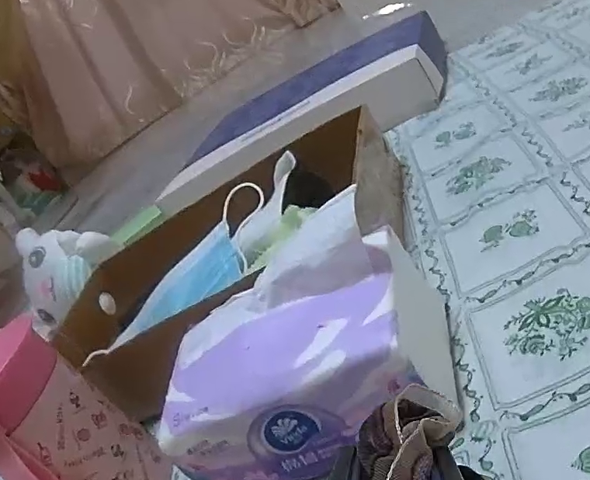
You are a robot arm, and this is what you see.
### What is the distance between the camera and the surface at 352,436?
Roughly 25.0cm.

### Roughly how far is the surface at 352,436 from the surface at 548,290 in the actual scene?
Roughly 12.4cm.

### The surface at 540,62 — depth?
Roughly 52.2cm.

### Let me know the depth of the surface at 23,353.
Roughly 30.9cm.

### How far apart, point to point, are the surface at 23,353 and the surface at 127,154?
Roughly 181.8cm.

